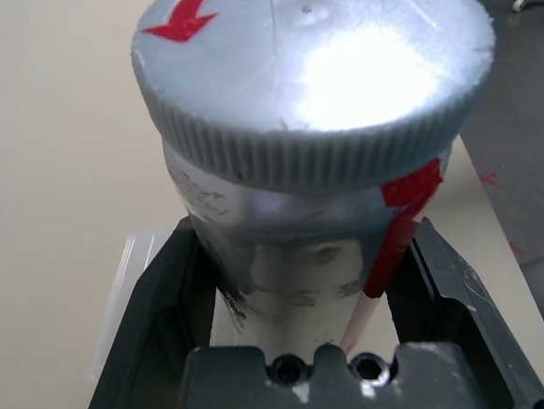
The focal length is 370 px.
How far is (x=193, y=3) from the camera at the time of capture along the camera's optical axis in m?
0.062

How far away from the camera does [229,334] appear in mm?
231

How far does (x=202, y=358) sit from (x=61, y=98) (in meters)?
0.402

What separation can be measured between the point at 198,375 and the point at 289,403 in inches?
0.62

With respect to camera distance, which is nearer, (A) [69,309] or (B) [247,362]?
(B) [247,362]

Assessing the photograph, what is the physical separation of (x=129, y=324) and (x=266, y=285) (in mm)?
30

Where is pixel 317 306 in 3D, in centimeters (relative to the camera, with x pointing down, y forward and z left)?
(2.4, 8.8, -1.1)

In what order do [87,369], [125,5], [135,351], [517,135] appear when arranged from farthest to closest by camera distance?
[517,135], [125,5], [87,369], [135,351]

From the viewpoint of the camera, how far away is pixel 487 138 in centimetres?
123.7

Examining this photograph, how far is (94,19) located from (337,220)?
1.834ft

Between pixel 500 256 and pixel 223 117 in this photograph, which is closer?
pixel 223 117

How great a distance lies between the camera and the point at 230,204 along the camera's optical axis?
0.061m

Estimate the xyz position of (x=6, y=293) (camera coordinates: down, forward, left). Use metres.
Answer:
(0.059, 0.239, 0.175)

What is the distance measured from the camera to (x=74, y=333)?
0.225 m

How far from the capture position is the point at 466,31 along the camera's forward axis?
5.5 centimetres

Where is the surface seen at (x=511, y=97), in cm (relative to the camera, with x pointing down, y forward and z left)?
(-40.5, 137.5, -90.6)

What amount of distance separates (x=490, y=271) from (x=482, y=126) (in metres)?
1.223

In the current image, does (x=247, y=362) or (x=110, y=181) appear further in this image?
(x=110, y=181)

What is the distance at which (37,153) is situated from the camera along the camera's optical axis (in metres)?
0.325

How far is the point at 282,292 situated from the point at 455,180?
263mm

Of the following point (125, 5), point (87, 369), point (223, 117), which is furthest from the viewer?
point (125, 5)

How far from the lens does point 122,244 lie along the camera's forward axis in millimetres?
266

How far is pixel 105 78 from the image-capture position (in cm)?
40.1
